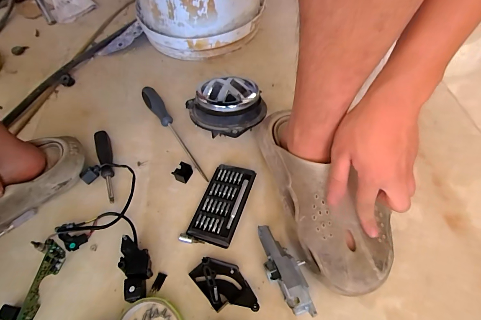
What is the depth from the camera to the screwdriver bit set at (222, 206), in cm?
41.9
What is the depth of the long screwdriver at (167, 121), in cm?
50.2
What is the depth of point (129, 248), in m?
0.387
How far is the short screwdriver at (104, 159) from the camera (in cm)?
47.1
